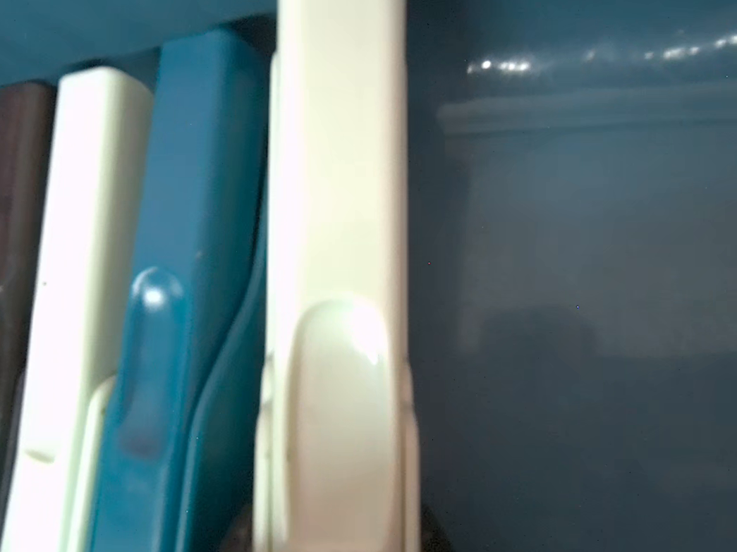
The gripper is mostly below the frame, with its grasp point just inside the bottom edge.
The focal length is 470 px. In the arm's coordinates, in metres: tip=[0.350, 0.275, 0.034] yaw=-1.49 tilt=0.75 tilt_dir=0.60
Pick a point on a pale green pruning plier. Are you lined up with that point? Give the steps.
Pale green pruning plier: at (338, 206)
Where the gripper would land if lowered vertically: (337, 531)
Gap right in the image ≈ 0.011 m
Gap up in the image ≈ 0.055 m
Image right, in the arm's axes = (cos(yaw), sin(yaw)) = (cos(-1.49), sin(-1.49)) = (0.081, -0.997)
Image up, in the arm's axes = (-sin(yaw), cos(yaw)) = (0.997, 0.081)
Move = gap right · image right + gap up · image up = 0.011 · (0.081, -0.997) + 0.055 · (0.997, 0.081) = (0.056, -0.007) m
New position = tip + move = (0.350, 0.275) + (0.056, -0.007) = (0.406, 0.268) m
Length of the move = √(0.056² + (-0.007)²) = 0.056 m
Lined up (within 0.02 m)? 0.056 ≥ 0.02, so no
